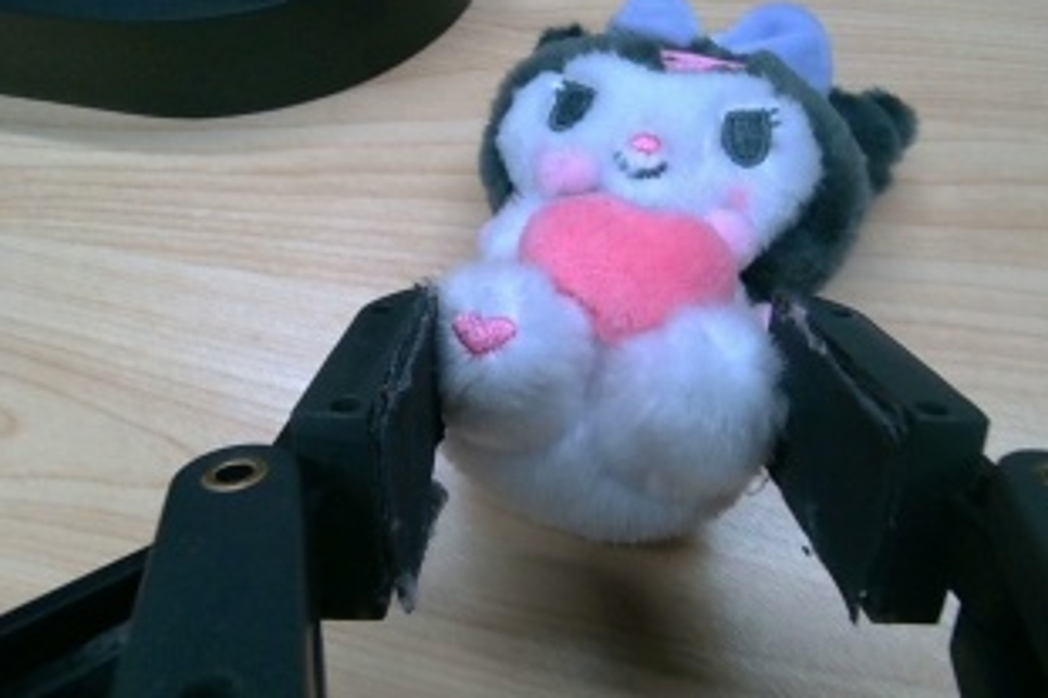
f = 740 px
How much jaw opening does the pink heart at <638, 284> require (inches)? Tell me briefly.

My estimate is 0.8 inches.

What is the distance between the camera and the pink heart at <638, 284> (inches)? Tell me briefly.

Roughly 3.6 inches from the viewpoint.

